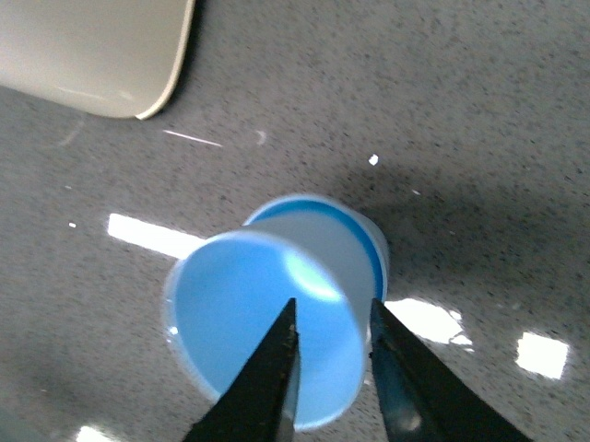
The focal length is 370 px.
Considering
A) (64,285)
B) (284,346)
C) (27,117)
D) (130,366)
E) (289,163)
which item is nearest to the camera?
(284,346)

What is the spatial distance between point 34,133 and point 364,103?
35.9 cm

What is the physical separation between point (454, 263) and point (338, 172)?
93 mm

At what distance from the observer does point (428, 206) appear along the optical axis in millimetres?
224

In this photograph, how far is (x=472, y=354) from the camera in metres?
0.21

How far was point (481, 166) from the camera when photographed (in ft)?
0.69

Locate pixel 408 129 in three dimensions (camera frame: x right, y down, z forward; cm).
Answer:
(7.1, -6.0, 22.8)

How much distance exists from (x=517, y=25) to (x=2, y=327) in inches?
22.10

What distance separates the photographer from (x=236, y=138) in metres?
0.28

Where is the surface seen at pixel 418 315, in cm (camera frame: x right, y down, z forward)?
(7.6, 5.6, 22.7)

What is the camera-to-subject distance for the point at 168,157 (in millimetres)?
312

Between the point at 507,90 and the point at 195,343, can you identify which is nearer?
the point at 195,343

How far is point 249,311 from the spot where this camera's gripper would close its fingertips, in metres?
0.09

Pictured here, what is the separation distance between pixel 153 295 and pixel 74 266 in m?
0.11

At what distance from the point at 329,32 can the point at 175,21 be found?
0.384 feet

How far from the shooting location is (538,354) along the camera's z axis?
200mm

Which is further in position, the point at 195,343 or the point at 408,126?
the point at 408,126

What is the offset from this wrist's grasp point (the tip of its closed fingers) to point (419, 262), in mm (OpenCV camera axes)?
(69, 1, 126)

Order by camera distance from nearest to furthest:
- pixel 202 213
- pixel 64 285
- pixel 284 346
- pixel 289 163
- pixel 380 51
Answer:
pixel 284 346
pixel 380 51
pixel 289 163
pixel 202 213
pixel 64 285

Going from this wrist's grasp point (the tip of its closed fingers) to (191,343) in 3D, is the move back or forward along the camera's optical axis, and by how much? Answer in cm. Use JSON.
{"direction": "forward", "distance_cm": 5.1}

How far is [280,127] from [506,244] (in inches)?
6.50

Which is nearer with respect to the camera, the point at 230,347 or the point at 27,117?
the point at 230,347

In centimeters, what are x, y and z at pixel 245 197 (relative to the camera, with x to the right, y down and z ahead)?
(-3.8, -2.1, 27.9)

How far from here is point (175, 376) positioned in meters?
0.31

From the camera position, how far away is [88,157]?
354 mm

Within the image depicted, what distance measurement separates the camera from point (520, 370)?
204mm

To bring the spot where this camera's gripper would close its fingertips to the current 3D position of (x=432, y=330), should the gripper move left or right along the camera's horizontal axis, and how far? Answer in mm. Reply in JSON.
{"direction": "right", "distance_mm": 76}
